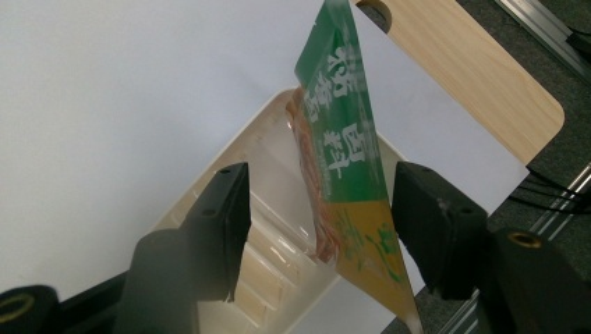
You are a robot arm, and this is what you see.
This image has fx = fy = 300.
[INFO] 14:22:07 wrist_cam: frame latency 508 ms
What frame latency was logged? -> The logged frame latency was 508 ms.
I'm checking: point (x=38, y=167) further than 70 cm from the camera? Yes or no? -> No.
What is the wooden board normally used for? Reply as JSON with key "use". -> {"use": "cutting food on"}
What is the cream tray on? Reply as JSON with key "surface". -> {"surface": "white tabletop"}
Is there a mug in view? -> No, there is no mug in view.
